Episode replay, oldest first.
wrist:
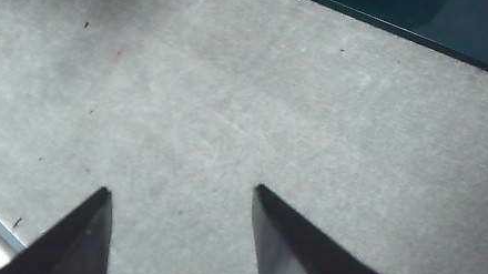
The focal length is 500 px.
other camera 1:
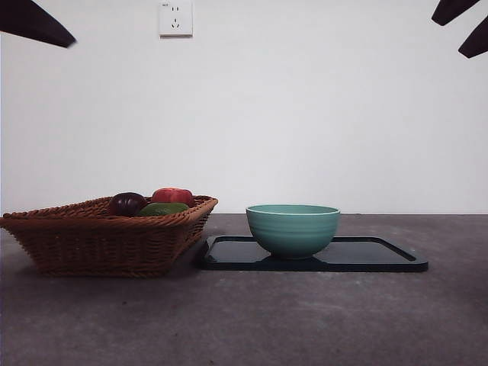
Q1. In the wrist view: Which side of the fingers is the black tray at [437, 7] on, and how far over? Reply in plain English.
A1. About 6.3 inches to the right, I think.

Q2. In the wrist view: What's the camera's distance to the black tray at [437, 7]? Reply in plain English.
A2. Around 12.4 inches.

